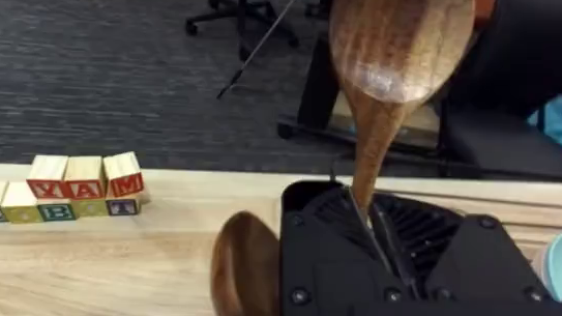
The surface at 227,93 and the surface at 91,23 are 1.00 metres apart.
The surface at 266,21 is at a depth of 2.51 metres.
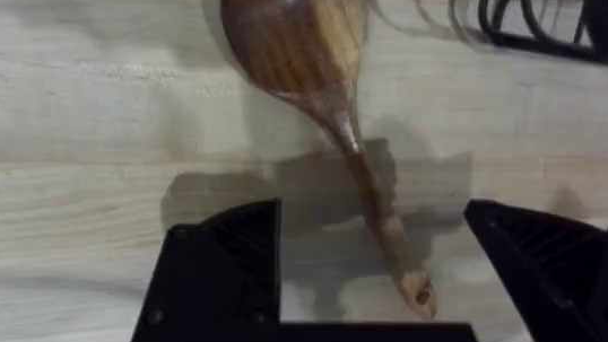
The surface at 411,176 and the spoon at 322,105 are 0.08 metres apart.
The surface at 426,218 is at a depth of 0.26 metres.
